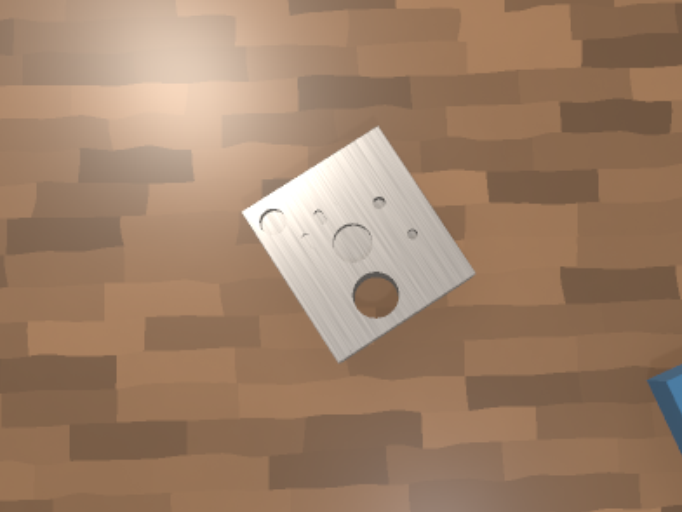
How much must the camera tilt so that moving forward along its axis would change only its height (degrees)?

9

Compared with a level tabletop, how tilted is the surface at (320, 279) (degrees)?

0

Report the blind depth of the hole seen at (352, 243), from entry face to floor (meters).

0.009

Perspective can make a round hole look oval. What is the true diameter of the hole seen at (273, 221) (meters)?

0.019

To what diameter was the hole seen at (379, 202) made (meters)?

0.009

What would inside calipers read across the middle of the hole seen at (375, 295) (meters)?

0.033

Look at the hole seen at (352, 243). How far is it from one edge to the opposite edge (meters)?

0.028

